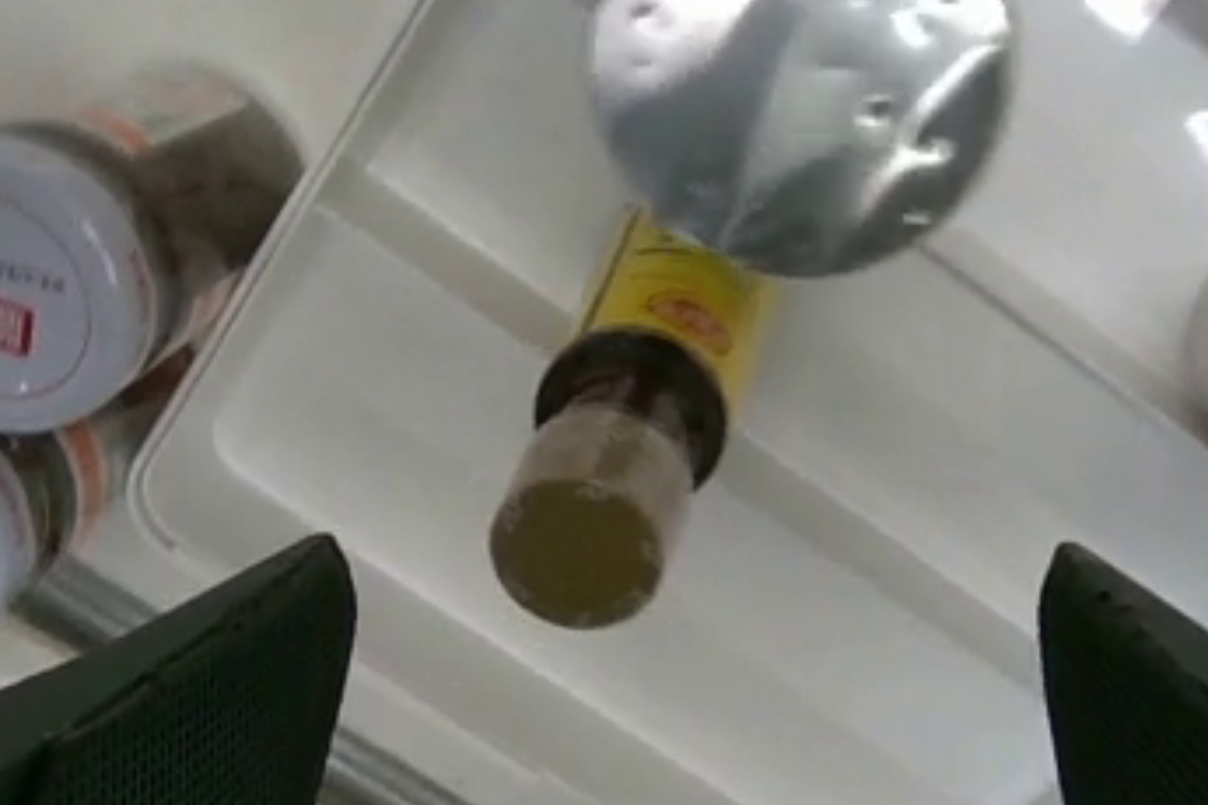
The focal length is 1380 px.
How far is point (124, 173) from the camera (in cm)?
28.6
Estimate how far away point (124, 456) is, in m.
0.346
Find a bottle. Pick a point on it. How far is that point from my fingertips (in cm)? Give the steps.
Where the fingertips would meet: pixel (691, 569), depth ≈ 14.9 cm
Bottle: pixel (36, 257), depth ≈ 27.1 cm
Ahead = object depth - fingertip depth = 27.1 - 14.9 = 12.2 cm
Right of the fingertips ≈ -13.6 cm
Down from the fingertips ≈ -4.8 cm
Straight-line distance = √(ahead² + right² + down²) = √(12.2² + (-13.6)² + (-4.8)²) = 18.9 cm
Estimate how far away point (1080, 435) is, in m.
0.360
